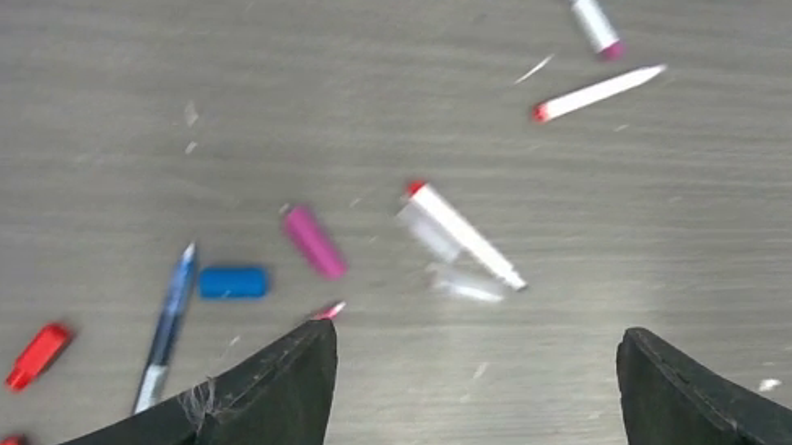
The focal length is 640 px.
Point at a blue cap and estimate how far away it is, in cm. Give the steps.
Location: (221, 283)
Edges: (199, 283), (267, 283)
Span in pixels = 267 − 199 = 68 px
Physical span ≈ 3.3 cm
Depth = focal length × physical span / span in pixels = 640 × 3.3 / 68 = 31.1 cm
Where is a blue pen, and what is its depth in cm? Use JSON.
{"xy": [181, 283], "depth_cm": 32.0}
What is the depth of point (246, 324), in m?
0.331
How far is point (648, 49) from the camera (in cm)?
37.7
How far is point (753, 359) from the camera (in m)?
0.392
